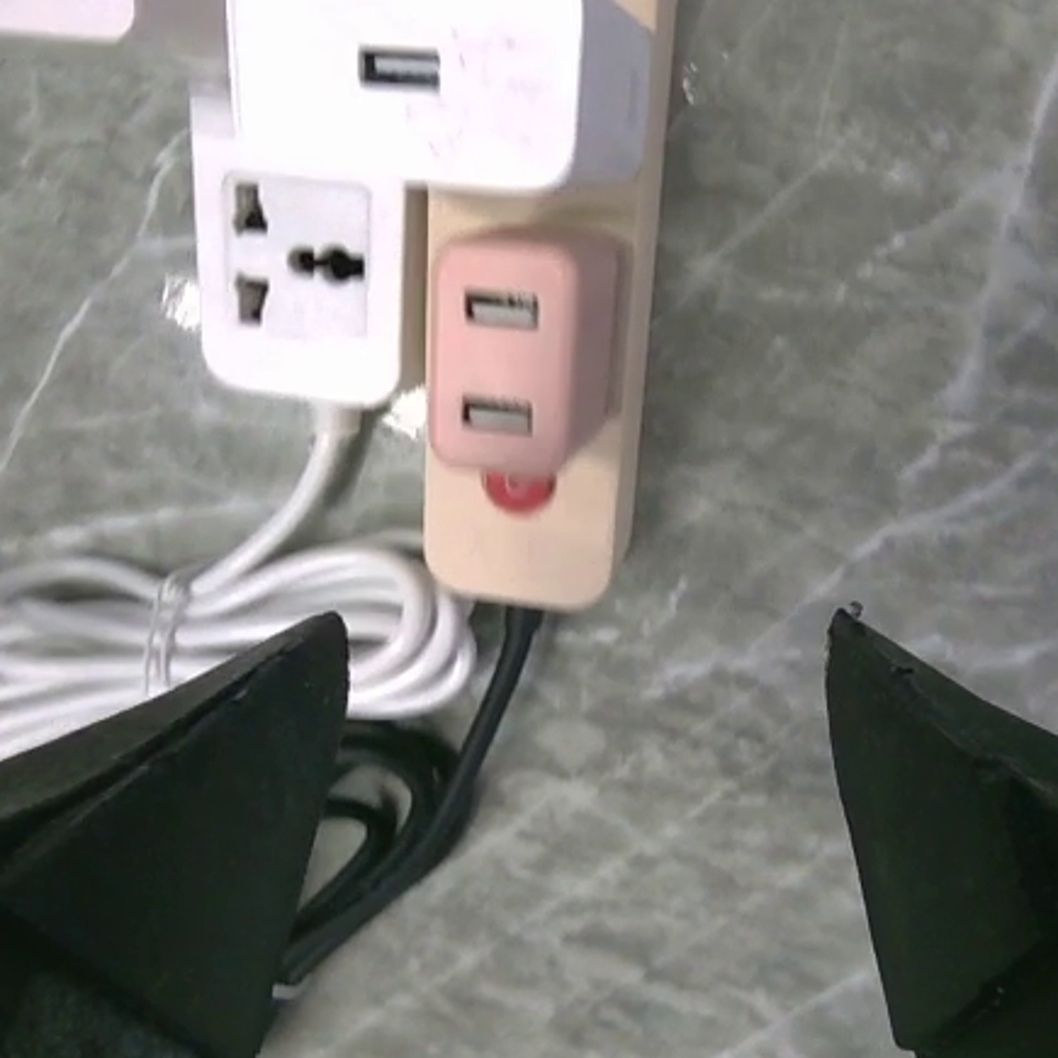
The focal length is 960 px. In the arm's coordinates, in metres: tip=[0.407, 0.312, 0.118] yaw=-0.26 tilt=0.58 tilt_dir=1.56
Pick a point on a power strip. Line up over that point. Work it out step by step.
Power strip: pixel (572, 548)
Where the gripper would land: (662, 474)
Error right in the image ~ -0.017 m
Error up in the image ~ -0.011 m
Image right, in the arm's axes = (cos(yaw), sin(yaw)) = (cos(-0.26), sin(-0.26)) = (0.966, -0.257)
Image up, in the arm's axes = (-sin(yaw), cos(yaw)) = (0.257, 0.966)
Move = error right * image right + error up * image up = -0.017 * (0.966, -0.257) + (-0.011) * (0.257, 0.966) = (-0.019, -0.006) m
Goal = tip + move = (0.407, 0.312) + (-0.019, -0.006) = (0.388, 0.306) m
Distance to move = sqrt((-0.019)**2 + (-0.006)**2) = 0.01992 m
Lined up before the move (within 0.02 m)? 0.01992 < 0.02, so yes
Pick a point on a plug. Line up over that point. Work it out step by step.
Plug: pixel (524, 351)
Where the gripper would land: (662, 474)
Error right in the image ~ -0.014 m
Error up in the image ~ 0.041 m
Image right, in the arm's axes = (cos(yaw), sin(yaw)) = (cos(-0.26), sin(-0.26)) = (0.966, -0.257)
Image up, in the arm's axes = (-sin(yaw), cos(yaw)) = (0.257, 0.966)
Move = error right * image right + error up * image up = -0.014 * (0.966, -0.257) + 0.041 * (0.257, 0.966) = (-0.003, 0.043) m
Goal = tip + move = (0.407, 0.312) + (-0.003, 0.043) = (0.404, 0.355) m
Distance to move = sqrt((-0.003)**2 + 0.043**2) = 0.043 m
Lined up before the move (within 0.02 m)? 0.043 >= 0.02, so no
